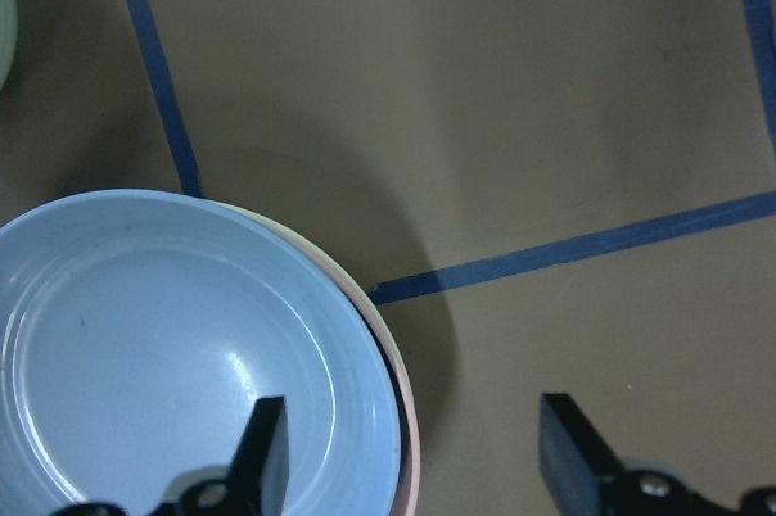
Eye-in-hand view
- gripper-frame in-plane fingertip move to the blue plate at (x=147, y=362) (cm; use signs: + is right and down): [-11.4, 2.4]
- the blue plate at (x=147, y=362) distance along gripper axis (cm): 10.9
